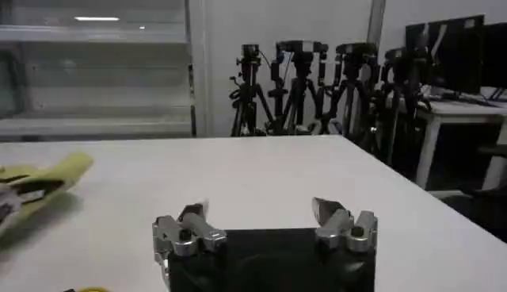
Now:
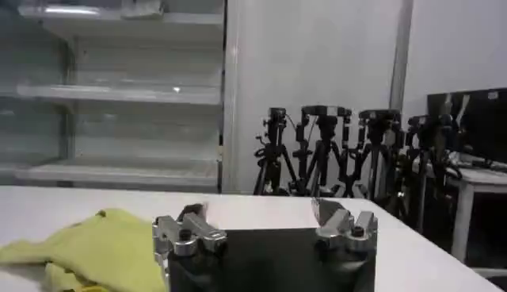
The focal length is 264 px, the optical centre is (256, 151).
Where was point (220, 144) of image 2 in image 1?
[191, 87]
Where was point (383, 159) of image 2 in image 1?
[359, 96]
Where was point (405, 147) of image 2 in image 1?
[381, 82]
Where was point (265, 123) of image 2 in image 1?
[239, 62]
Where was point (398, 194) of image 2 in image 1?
[371, 128]
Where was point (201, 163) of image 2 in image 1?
[174, 110]
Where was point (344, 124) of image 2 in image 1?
[321, 60]
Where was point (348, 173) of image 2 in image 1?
[325, 111]
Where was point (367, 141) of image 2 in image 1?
[343, 77]
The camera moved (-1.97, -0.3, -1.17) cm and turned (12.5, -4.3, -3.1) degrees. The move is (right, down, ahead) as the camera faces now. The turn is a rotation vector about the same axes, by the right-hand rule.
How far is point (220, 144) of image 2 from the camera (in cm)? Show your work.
Match in image 1: (191, 87)
Lens distortion: small
Without the rotation = (191, 87) rotated by (-12.5, 4.3, 3.1) degrees = (215, 144)
Disparity in x = 215 - 220 = -5 px, too small to triangulate
Depth ~ 105.7 cm
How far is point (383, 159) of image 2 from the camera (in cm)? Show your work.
Match in image 1: (359, 96)
Lens distortion: small
Without the rotation = (359, 96) rotated by (-12.5, 4.3, 3.1) degrees = (382, 160)
Disparity in x = 382 - 383 = -1 px, too small to triangulate
Depth ~ 136.8 cm
